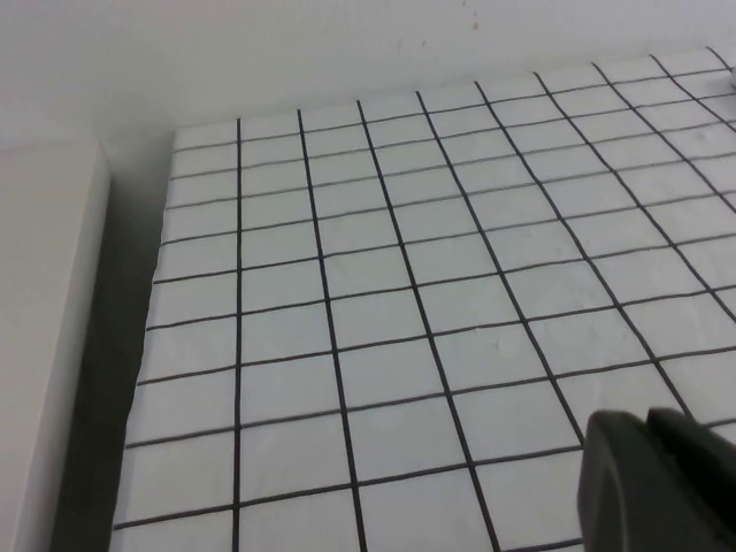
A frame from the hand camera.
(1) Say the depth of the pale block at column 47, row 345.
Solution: 39.1 centimeters
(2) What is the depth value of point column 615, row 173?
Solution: 46.7 centimeters
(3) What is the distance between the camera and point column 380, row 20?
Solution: 54.6 centimeters
